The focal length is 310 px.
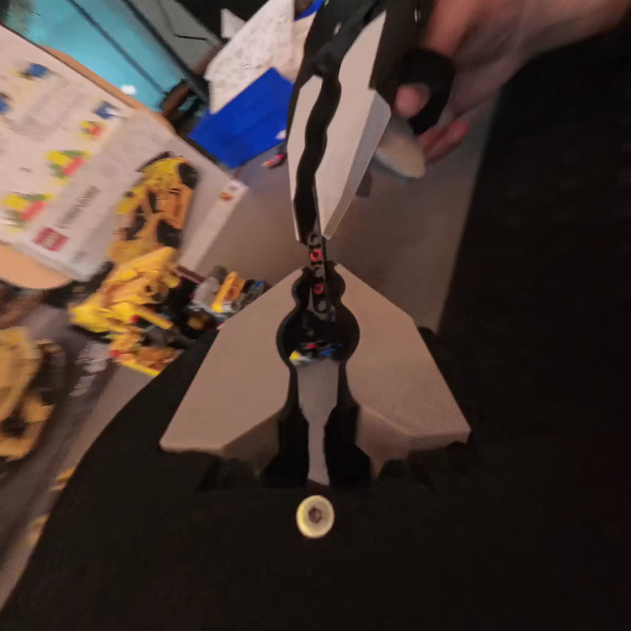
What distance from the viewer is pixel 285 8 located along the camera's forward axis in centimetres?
50.3

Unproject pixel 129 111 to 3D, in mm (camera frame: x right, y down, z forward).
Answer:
(-303, -336, 502)

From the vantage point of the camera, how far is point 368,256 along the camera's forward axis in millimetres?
258

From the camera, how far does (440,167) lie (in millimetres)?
257

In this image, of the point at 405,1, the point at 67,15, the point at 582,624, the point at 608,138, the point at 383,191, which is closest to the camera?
the point at 582,624

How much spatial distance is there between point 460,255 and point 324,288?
0.095 metres

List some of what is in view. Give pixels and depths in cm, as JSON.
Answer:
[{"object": "blue bin", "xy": [248, 125], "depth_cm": 54.4}, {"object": "short black beam", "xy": [315, 257], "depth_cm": 13.8}, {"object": "printed booklet", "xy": [29, 149], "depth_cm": 44.1}]

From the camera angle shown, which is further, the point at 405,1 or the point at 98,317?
the point at 98,317

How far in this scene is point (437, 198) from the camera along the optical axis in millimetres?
240

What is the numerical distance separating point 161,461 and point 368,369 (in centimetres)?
4.9

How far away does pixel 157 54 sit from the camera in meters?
3.635

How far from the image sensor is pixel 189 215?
503 mm

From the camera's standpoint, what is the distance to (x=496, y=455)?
0.208 feet

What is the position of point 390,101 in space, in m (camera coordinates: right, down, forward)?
(0.033, -0.094, 0.130)

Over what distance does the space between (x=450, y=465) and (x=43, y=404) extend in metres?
0.559

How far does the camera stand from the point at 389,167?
152mm

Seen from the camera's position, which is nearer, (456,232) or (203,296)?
(203,296)

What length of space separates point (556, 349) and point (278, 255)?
28.2 cm
